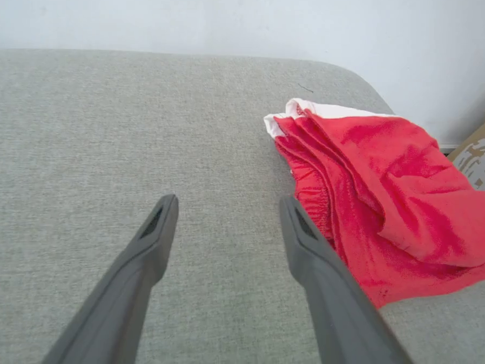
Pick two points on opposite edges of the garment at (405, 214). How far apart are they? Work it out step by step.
Actual size ≈ 15.8 cm
Opposite edges: (325, 105), (460, 288)
Size in the image = √((460 - 325)² + (288 - 105)²) = 227 px
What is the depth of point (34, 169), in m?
0.181
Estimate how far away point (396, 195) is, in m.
0.179
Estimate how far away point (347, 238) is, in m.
0.161
